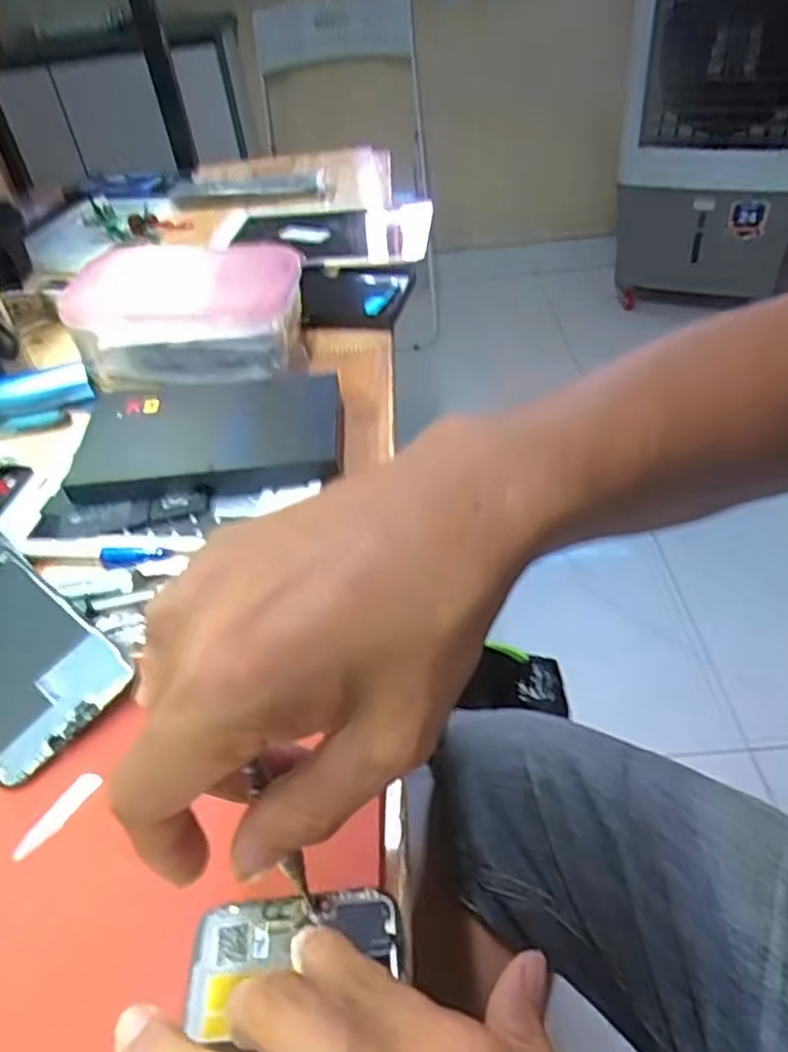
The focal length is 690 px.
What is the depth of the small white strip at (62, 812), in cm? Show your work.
Endpoints: (96, 774), (15, 862)
True size ≈ 5.0 cm
Size in pixels = √((96 - 15)² + (862 - 774)²) = 120 px
Depth = focal length × true size / size in pixels = 690 × 5.0 / 120 = 28.8 cm
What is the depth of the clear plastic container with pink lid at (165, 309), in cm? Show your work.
Endpoints: (60, 321), (301, 302)
True size ≈ 19.3 cm
Size in pixels = √((301 - 60)² + (321 - 302)²) = 242 px
Depth = focal length × true size / size in pixels = 690 × 19.3 / 242 = 55.0 cm
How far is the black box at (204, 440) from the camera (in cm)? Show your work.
Endpoints: (75, 456), (344, 429)
True size ≈ 18.7 cm
Size in pixels = √((344 - 75)² + (456 - 429)²) = 270 px
Depth = focal length × true size / size in pixels = 690 × 18.7 / 270 = 47.8 cm
